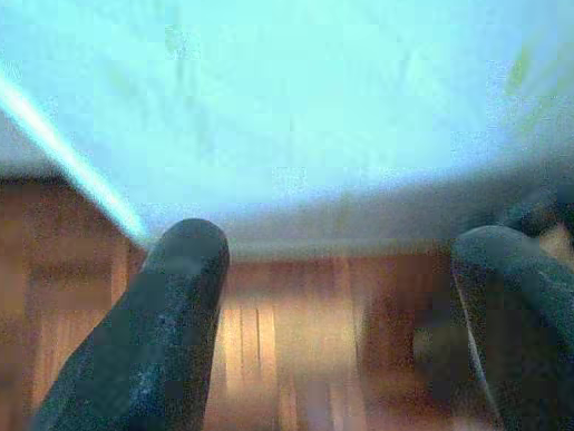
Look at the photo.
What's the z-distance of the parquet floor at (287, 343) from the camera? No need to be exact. 682 mm.
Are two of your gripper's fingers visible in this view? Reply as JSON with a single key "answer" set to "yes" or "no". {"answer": "yes"}
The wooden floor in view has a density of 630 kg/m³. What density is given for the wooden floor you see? 630 kg/m³
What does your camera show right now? It shows a blurry view of two dark, rounded gripper fingers reaching up towards a large pale bluish surface, with a reddish-brown wooden floor beneath it.
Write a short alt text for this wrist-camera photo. Two dark gripper fingers in front of a pale blue-white surface, with a brown wooden floor below.
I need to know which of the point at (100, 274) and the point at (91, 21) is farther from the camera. The point at (100, 274).
